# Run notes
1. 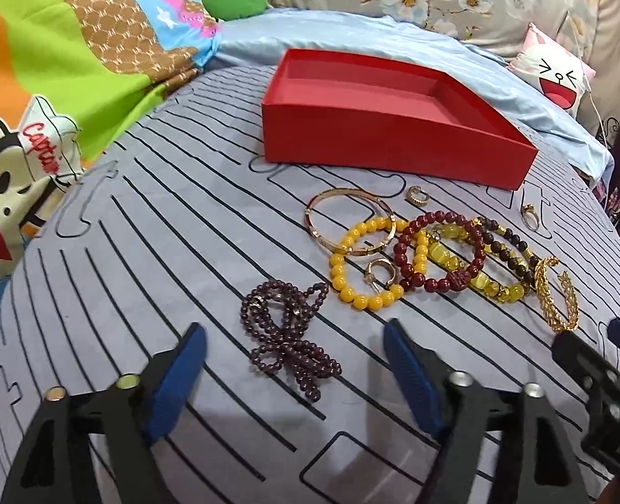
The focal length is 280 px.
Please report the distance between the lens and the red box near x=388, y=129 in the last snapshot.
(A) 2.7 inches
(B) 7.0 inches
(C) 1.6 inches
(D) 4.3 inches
B

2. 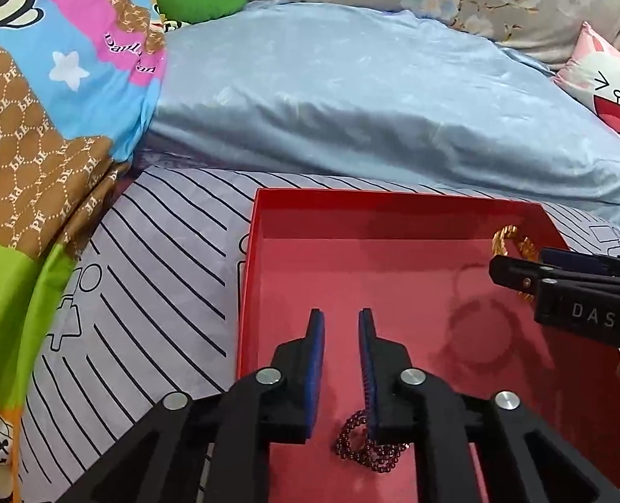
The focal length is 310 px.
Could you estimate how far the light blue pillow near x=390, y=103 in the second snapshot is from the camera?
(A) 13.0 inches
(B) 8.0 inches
A

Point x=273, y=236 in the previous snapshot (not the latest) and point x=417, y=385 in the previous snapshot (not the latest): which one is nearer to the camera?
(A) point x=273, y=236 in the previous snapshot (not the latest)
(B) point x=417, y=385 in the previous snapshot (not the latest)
B

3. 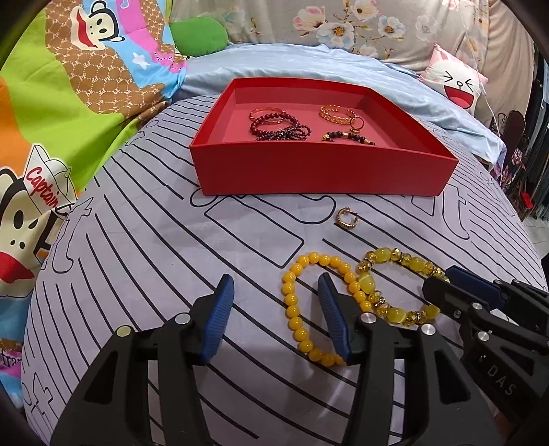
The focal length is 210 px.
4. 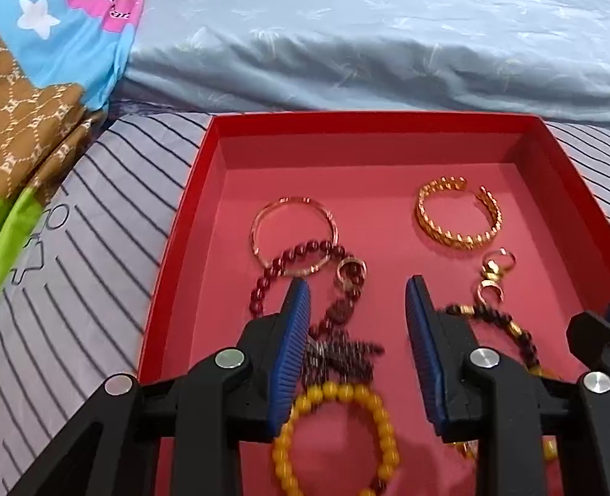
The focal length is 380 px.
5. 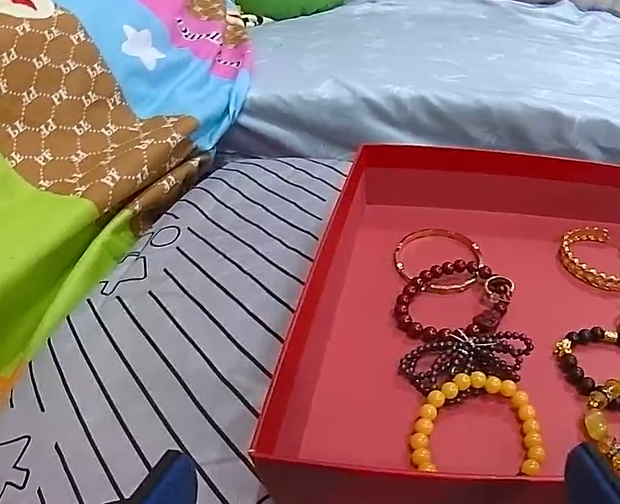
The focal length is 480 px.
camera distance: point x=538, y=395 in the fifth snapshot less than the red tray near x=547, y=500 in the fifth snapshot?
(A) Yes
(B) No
B

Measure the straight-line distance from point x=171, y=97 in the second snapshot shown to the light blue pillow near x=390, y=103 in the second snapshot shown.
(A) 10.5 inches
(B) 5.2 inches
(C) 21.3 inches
A

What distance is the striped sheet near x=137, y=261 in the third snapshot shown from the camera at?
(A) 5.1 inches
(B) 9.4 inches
A

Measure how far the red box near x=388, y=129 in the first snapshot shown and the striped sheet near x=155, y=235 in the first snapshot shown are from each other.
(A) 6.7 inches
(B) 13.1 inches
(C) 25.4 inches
A

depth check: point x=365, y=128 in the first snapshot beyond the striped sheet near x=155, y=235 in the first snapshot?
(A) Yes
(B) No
A

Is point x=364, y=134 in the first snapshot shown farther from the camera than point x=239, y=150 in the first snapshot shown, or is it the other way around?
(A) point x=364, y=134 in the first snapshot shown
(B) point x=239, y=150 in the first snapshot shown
B

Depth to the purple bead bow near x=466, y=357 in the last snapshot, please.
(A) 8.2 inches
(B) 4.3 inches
A

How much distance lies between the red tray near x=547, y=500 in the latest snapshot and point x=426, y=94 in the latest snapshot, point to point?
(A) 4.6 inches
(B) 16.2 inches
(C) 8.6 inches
B

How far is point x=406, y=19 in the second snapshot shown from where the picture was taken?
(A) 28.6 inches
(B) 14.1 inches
A

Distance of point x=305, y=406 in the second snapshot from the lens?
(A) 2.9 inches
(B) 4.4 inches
A

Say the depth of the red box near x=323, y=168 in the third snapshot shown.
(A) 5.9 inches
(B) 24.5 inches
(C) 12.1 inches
A

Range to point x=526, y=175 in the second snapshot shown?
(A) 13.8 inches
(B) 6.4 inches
A

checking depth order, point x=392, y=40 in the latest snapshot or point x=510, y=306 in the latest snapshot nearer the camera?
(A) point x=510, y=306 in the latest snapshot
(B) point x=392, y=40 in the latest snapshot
A

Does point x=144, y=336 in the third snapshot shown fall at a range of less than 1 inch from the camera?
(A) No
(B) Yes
A

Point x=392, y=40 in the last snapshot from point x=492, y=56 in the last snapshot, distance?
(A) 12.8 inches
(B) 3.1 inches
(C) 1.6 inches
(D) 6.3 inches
D

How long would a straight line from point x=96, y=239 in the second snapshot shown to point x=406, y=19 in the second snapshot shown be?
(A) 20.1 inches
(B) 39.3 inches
B

